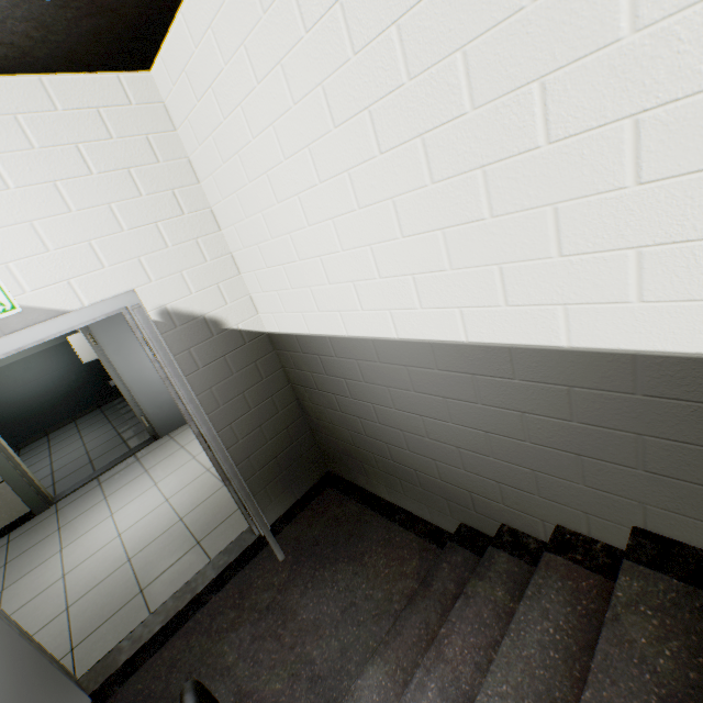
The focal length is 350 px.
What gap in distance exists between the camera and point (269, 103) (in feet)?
5.50

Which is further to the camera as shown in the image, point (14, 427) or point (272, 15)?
point (14, 427)

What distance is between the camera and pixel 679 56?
782 millimetres

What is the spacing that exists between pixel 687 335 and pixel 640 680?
40.3 inches

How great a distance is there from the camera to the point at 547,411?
145cm

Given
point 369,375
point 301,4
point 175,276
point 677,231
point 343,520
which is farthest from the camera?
point 343,520

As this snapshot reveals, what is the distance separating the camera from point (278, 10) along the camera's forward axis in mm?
1406

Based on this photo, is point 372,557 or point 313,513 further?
point 313,513

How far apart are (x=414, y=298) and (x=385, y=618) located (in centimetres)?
188

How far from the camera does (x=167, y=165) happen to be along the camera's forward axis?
2330mm

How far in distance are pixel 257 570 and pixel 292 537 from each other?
0.33 meters

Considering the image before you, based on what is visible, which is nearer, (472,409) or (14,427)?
(472,409)

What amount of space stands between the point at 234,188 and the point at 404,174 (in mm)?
1315

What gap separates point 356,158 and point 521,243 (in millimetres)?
773

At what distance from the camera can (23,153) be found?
6.15 feet

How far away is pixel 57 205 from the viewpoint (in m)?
1.98

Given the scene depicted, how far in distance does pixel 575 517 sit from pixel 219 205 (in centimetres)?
277

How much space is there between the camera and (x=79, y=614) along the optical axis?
2.84 m

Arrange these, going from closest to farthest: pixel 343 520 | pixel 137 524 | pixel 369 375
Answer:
pixel 369 375 → pixel 343 520 → pixel 137 524

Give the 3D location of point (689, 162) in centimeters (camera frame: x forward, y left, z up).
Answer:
(85, -81, 46)

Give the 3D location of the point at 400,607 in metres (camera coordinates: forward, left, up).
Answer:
(2.10, -0.29, -1.53)

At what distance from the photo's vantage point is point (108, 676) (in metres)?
2.31

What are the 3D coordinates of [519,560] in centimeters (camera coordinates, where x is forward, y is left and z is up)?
(179, -85, -106)
